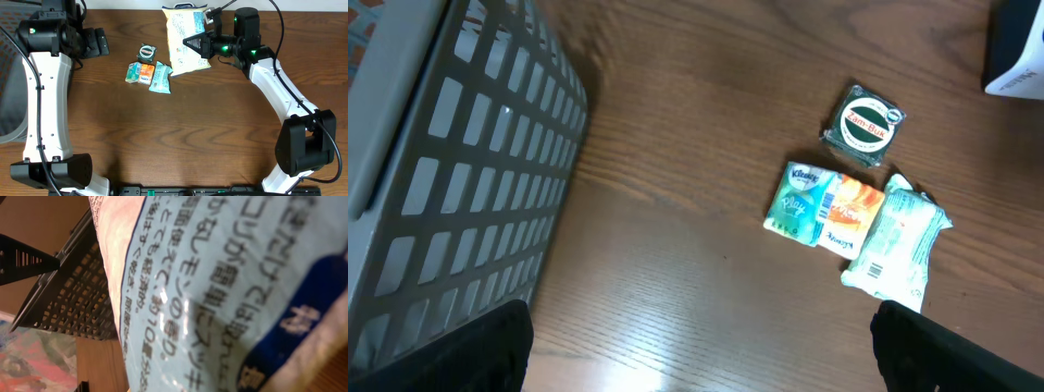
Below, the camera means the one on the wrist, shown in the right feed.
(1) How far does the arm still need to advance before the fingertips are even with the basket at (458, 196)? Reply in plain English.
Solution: 3.8 inches or so.
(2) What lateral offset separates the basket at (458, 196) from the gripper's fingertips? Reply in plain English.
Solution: My estimate is 5.0 inches left.
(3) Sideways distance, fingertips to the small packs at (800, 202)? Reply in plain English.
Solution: About 3.9 inches right, I think.
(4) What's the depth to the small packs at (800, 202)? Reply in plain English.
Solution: Estimated at 13.5 inches.
